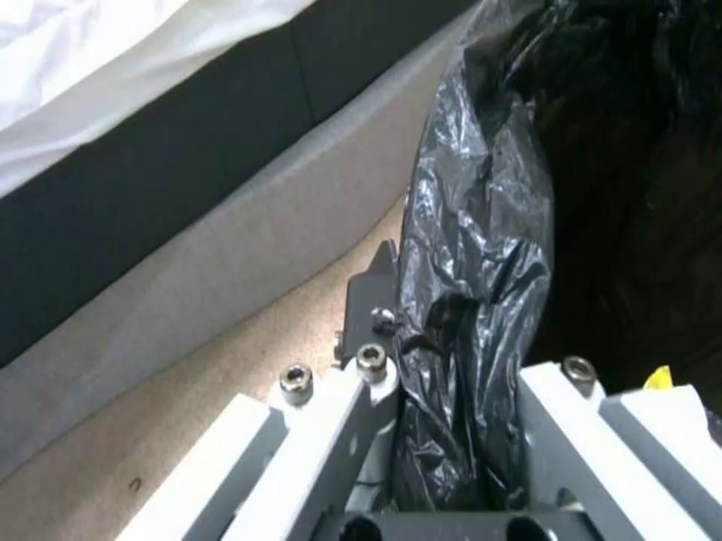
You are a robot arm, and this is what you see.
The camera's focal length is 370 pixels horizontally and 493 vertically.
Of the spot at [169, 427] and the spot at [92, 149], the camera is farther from the spot at [169, 427].
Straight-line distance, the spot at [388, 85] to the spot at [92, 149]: 437 millimetres.
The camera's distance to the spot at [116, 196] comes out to 410 millimetres.
